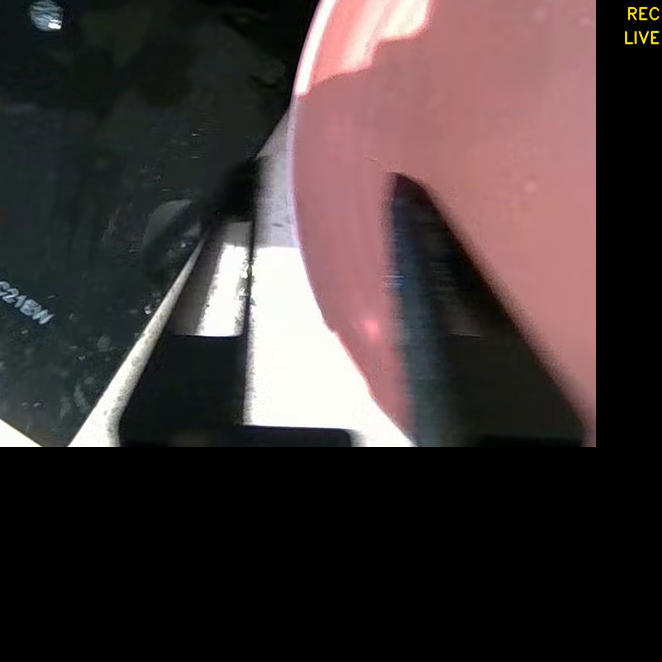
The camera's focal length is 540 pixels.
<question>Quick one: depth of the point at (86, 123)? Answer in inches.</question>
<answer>Approx. 5.6 inches</answer>
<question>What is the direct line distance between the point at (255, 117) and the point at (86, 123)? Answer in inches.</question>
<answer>Approx. 1.8 inches</answer>
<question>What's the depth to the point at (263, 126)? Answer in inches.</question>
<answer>Approx. 5.7 inches</answer>
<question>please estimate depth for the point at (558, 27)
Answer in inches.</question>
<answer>Approx. 5.7 inches</answer>
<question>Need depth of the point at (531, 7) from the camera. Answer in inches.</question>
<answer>Approx. 5.6 inches</answer>
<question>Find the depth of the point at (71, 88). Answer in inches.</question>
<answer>Approx. 5.5 inches</answer>
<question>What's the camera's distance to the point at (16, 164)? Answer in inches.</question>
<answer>Approx. 5.8 inches</answer>
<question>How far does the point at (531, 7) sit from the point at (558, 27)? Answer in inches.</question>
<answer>Approx. 0.4 inches</answer>
